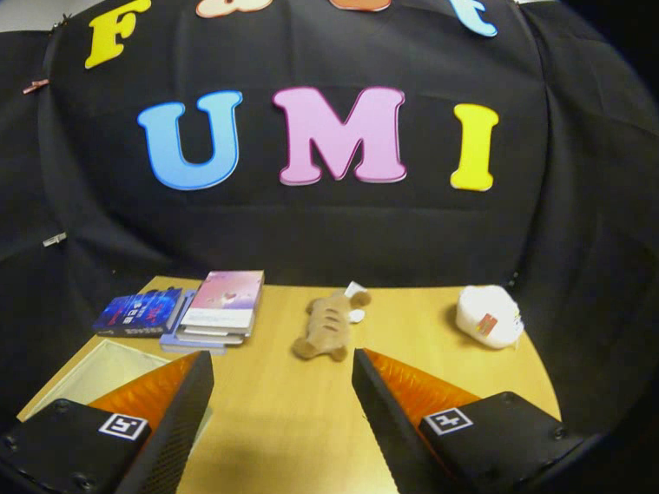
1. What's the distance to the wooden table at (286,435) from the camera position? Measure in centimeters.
38.9 centimeters
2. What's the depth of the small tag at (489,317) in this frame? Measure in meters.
0.523 meters
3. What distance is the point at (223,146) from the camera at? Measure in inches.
27.7 inches
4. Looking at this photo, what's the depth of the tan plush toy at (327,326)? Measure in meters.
0.605 meters
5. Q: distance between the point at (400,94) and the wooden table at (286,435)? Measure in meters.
0.927 meters
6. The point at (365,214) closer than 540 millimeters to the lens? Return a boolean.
False
